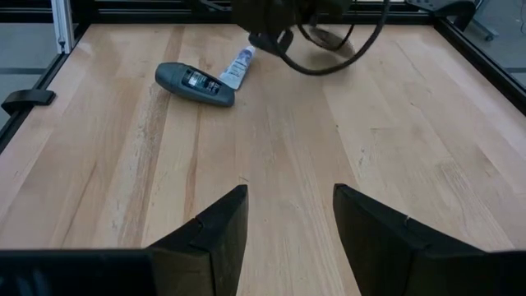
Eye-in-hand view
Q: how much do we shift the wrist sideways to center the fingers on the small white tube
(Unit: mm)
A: left by 61 millimetres
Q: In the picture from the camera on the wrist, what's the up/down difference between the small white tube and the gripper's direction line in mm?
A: up by 19 millimetres
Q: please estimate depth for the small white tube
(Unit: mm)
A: 416 millimetres
